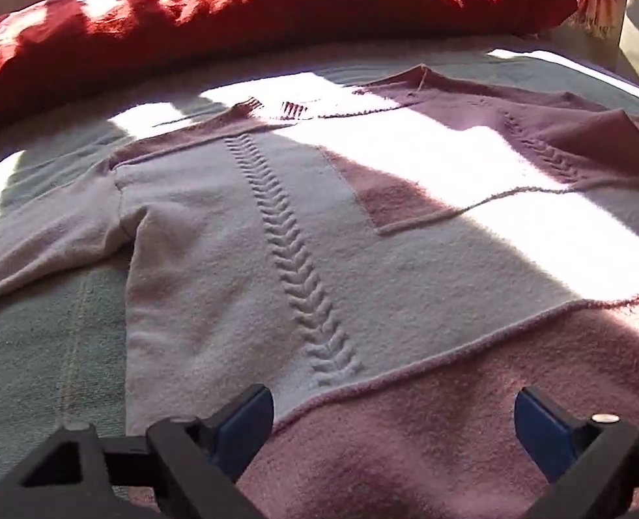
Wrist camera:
Of the two, point x=571, y=55 and point x=133, y=316, the farther is point x=571, y=55.
Along the camera's viewing axis, point x=488, y=453 is 0.17 meters out.
The z-distance from the camera to point x=318, y=320 is 0.24 meters.
The range from the camera to point x=471, y=139 is 0.38 meters.
Of point x=240, y=454 and point x=559, y=112, the one sitting further away is point x=559, y=112.
Taking depth into account, point x=571, y=55 and point x=488, y=453 are 0.82 meters apart.
